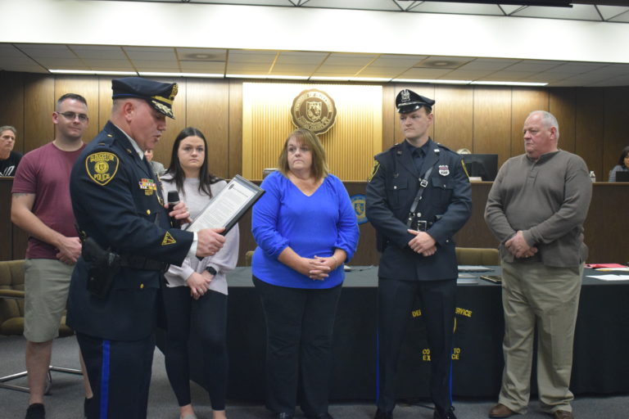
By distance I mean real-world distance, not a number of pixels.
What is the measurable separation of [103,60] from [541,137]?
22.2 ft

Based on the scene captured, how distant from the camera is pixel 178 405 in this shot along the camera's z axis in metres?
3.17

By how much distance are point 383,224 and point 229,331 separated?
112 cm

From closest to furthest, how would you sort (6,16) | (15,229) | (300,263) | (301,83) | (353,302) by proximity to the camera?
(300,263) < (353,302) < (15,229) < (6,16) < (301,83)

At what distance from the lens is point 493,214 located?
3133 millimetres

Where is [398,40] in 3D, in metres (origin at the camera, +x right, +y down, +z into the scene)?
(1.21, -2.45, 7.59)

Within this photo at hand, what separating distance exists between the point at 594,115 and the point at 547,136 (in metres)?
8.20

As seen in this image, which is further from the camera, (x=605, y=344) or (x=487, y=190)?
(x=487, y=190)

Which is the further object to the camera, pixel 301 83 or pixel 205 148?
pixel 301 83

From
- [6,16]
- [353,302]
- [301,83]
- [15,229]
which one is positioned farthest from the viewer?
[301,83]

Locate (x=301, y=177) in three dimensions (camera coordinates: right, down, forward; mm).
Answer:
(-69, -172, 2871)

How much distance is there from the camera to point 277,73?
28.8ft

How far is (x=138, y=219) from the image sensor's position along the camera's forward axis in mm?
1619

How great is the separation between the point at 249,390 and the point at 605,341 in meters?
2.20

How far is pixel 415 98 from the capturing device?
9.47 ft

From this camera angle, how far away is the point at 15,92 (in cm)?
880

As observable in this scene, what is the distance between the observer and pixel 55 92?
8.88m

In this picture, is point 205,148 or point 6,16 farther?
point 6,16

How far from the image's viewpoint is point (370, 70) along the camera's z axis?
855 centimetres

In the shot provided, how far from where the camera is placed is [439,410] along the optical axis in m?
2.84

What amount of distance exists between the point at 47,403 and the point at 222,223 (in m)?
2.11

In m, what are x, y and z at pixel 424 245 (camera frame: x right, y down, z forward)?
(0.57, 0.18, 2.72)

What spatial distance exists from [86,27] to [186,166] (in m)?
5.25
